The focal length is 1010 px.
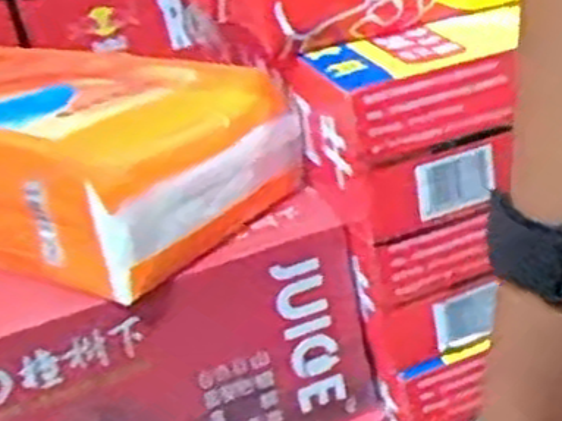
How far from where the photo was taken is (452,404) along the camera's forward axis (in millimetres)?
643

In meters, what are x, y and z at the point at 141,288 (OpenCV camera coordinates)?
(-0.076, 0.043, 0.575)

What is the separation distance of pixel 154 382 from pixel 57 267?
8.7 cm

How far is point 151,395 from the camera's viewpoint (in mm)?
619

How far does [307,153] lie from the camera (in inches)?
25.58

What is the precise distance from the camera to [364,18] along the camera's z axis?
611 millimetres

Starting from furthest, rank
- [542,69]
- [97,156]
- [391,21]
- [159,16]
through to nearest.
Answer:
[159,16] → [391,21] → [97,156] → [542,69]

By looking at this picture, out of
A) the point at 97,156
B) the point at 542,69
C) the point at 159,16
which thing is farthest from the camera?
the point at 159,16

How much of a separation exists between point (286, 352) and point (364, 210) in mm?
104

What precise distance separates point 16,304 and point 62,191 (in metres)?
0.152

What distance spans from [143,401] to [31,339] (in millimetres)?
79

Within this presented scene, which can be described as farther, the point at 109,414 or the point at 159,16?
the point at 159,16

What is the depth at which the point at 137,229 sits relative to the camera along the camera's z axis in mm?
564

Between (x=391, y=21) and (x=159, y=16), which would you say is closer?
(x=391, y=21)

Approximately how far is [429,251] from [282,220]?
97 mm

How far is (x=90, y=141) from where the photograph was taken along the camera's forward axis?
575mm

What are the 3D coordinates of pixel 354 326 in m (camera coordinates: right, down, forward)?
(0.047, 0.075, 0.652)

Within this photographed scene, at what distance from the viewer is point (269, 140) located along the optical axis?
0.625 meters

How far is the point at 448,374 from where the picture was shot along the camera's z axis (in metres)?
0.636

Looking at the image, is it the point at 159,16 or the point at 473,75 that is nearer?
the point at 473,75

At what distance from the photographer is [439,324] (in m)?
0.626

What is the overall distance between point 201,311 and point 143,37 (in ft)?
1.356

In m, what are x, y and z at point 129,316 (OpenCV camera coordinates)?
(-0.085, 0.060, 0.593)
